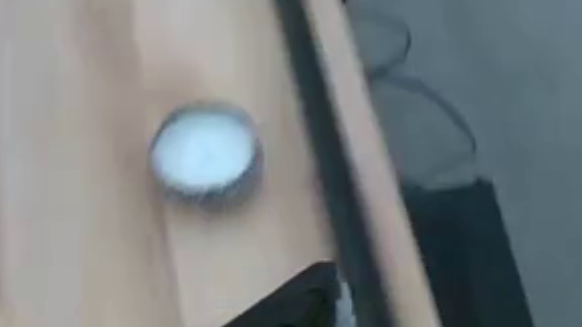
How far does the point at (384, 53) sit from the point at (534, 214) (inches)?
19.7 in.

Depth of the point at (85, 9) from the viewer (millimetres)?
478 mm.

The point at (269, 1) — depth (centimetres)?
48.3 cm.

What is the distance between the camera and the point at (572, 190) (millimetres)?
1353 mm.

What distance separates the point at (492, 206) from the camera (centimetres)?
78.2 cm.

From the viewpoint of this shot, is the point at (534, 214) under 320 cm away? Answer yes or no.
Yes.

